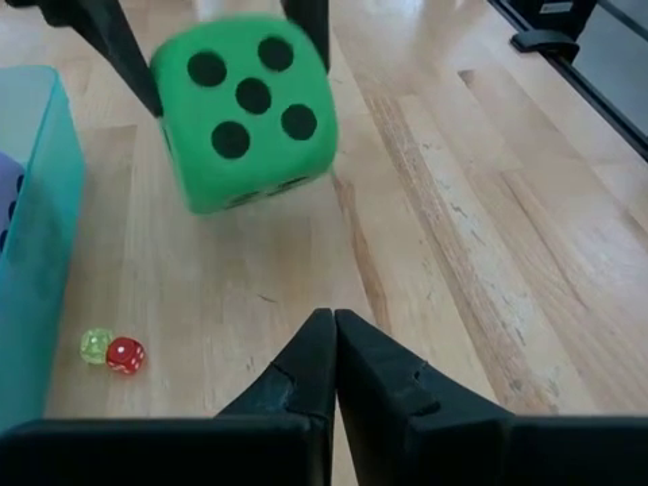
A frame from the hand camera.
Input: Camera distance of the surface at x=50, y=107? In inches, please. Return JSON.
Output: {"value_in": 9.5}
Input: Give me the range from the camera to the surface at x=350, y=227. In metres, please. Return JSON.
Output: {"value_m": 0.274}
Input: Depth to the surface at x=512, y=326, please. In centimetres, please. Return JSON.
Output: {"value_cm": 23.6}
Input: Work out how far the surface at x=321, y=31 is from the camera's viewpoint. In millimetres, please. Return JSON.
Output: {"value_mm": 210}
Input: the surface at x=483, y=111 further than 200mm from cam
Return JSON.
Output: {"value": true}
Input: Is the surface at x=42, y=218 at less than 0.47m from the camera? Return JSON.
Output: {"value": true}
